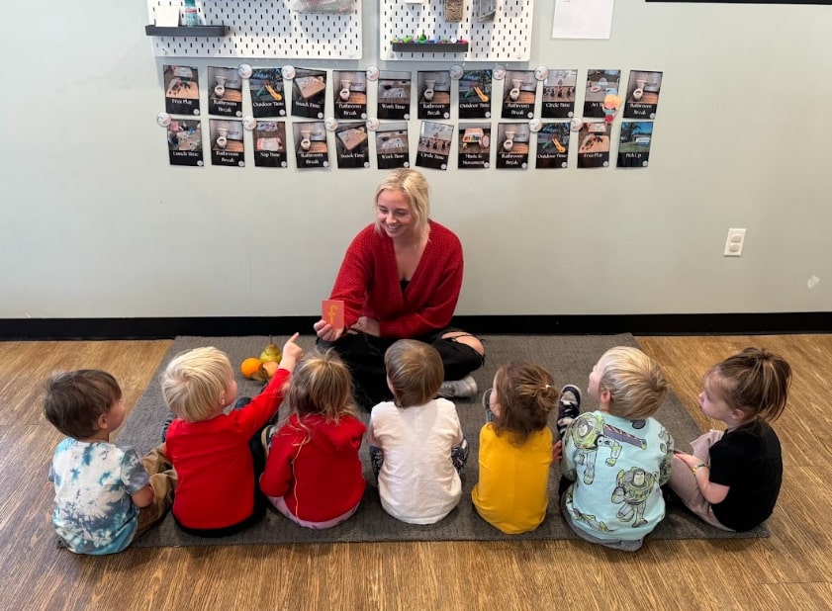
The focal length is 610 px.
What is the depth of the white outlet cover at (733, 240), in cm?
287.9
